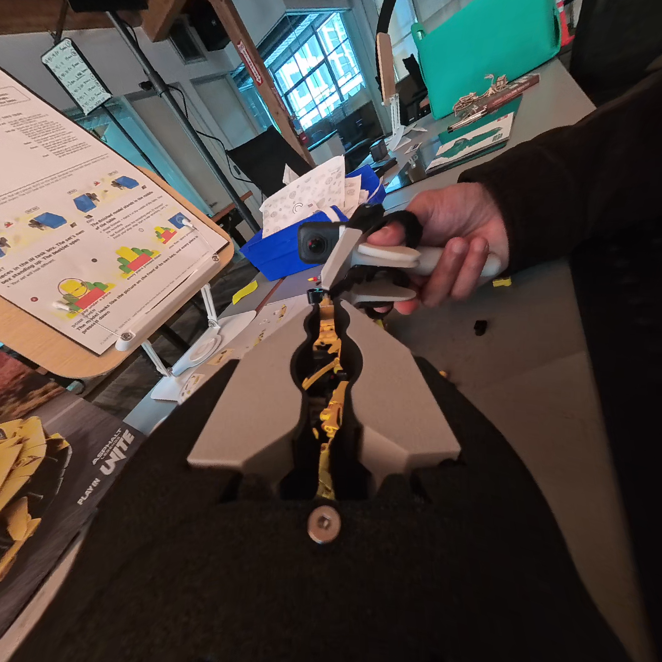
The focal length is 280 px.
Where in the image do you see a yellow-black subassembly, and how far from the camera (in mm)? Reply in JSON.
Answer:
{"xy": [328, 379], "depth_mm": 249}

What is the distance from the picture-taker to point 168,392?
1.655ft

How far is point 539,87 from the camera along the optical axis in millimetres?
744

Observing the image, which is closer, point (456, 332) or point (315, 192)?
point (456, 332)

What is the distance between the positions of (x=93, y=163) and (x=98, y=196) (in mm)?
67

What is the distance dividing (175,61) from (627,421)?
6.064 meters

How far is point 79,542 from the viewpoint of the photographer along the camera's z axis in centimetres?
32.3

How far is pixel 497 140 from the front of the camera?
1.944 feet

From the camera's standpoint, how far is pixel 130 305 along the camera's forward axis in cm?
40.4

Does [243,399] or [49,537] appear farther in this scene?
[49,537]

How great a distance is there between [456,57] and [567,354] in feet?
4.199

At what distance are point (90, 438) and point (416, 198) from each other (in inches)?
19.11

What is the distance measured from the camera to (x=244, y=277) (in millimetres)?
3717

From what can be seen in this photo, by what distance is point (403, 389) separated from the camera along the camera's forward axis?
8.3cm

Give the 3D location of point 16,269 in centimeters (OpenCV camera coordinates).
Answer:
(-40.0, -7.8, 35.4)

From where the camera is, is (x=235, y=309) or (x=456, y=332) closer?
(x=456, y=332)

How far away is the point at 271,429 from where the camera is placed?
0.071 meters

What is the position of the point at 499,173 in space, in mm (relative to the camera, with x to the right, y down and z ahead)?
(131, -122, 216)
